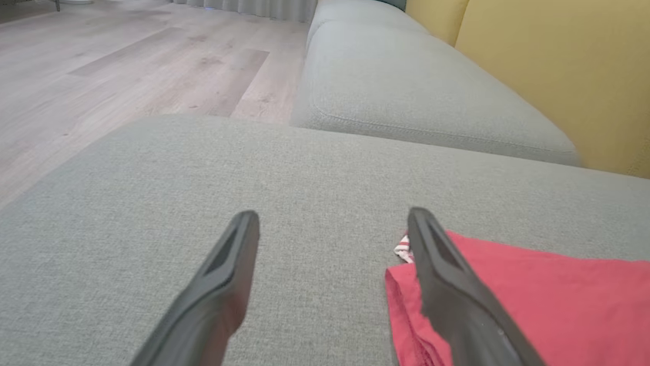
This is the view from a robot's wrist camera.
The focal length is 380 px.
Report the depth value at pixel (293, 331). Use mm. 229
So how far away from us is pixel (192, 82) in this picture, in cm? 169.7
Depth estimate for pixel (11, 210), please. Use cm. 31.2
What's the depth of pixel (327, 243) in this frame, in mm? 295
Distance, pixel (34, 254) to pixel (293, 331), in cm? 19.2
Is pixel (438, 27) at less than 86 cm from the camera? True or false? False.
